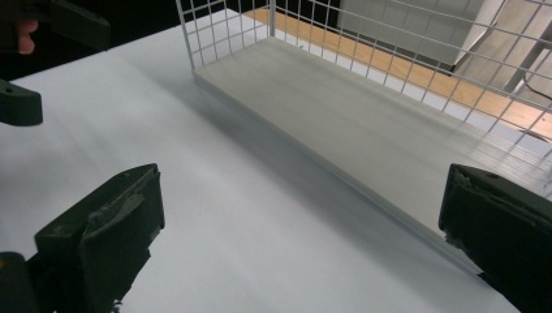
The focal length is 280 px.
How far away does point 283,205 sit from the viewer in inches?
10.10

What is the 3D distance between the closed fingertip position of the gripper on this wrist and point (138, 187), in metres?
0.06

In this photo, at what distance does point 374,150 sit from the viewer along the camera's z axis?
281mm

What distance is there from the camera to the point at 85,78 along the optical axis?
15.69 inches

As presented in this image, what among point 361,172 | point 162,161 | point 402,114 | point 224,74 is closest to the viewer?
point 361,172

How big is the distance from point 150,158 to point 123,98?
0.411 ft

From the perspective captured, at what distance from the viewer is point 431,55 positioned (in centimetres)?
156.8

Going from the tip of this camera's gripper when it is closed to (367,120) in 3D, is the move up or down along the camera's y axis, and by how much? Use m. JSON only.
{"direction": "up", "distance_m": 0.046}

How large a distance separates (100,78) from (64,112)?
7.7 centimetres

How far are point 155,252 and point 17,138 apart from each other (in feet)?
0.77

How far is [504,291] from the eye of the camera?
71 millimetres

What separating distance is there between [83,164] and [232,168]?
15.4 centimetres

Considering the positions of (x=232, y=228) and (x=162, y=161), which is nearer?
(x=232, y=228)

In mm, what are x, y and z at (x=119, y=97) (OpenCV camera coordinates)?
(-205, -77, 369)

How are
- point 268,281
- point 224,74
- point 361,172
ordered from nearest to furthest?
point 268,281 → point 361,172 → point 224,74

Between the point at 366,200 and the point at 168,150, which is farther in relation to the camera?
the point at 168,150

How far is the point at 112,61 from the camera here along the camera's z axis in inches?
16.93

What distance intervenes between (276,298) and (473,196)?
6.50 inches

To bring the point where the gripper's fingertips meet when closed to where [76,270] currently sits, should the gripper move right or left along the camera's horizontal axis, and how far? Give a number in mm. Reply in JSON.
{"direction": "left", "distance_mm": 45}

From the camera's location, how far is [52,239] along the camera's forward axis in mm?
49

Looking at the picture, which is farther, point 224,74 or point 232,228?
point 224,74

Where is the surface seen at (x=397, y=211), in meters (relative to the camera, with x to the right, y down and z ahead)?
(0.103, 0.047, 0.238)

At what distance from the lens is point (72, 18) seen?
0.22 m

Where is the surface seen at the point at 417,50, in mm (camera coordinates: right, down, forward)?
(812, -606, 1612)

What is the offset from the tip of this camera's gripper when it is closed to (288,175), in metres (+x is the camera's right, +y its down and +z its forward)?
(0.004, 0.012, 0.167)

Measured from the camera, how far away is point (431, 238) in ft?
0.74

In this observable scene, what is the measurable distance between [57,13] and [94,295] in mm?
247
